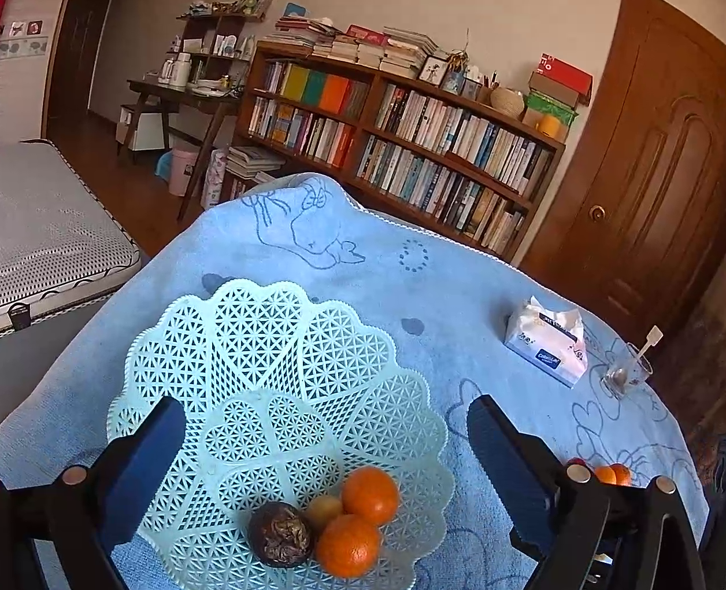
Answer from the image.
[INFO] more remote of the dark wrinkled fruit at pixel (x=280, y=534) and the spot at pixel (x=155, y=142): spot at pixel (x=155, y=142)
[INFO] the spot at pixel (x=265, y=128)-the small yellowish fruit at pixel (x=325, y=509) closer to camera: small yellowish fruit at pixel (x=325, y=509)
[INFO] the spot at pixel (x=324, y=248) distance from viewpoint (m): 0.46
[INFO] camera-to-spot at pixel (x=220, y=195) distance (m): 1.99
